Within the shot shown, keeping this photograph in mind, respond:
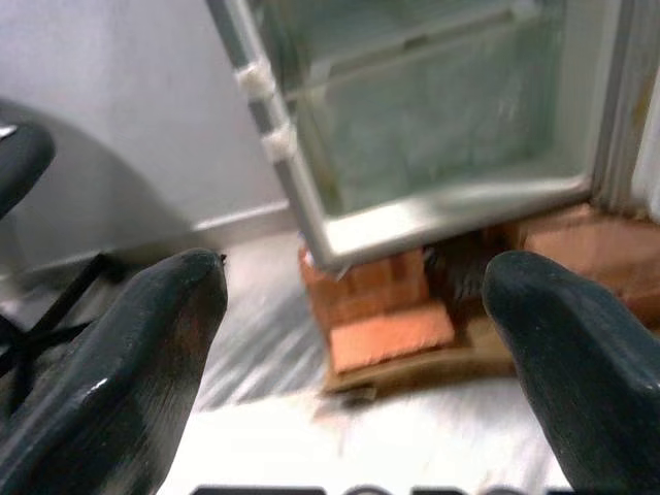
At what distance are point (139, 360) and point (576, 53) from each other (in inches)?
25.30

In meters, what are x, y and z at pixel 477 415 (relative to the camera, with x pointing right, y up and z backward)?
(0.222, -0.255, -0.638)

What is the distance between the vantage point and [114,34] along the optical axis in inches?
32.17

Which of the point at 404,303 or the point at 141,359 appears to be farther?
the point at 404,303

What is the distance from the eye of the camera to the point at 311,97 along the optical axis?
0.56 meters

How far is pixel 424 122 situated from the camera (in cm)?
60.5

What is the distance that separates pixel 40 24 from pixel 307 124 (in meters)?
0.62

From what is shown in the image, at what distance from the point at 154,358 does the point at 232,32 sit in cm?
42.9

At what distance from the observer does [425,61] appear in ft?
1.79

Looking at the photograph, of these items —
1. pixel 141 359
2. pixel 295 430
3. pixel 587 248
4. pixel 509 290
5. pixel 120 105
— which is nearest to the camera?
pixel 141 359

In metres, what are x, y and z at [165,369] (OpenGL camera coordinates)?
(-0.027, -0.020, -0.068)

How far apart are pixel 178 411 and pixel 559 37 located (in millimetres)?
651

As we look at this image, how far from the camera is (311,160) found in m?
0.62

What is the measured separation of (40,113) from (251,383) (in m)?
0.72

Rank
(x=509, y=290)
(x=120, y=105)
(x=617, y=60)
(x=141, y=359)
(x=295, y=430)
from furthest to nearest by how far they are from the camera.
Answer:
1. (x=120, y=105)
2. (x=295, y=430)
3. (x=617, y=60)
4. (x=509, y=290)
5. (x=141, y=359)

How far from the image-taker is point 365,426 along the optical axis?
0.67 m

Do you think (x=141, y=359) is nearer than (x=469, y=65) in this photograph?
Yes

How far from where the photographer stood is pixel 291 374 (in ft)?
2.59

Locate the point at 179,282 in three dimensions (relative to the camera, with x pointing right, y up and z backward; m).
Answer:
(-0.027, -0.006, -0.074)

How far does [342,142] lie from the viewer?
60.8 cm

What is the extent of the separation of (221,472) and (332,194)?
48.8cm

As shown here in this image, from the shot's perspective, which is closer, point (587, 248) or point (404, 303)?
point (587, 248)

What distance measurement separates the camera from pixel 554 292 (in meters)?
0.07
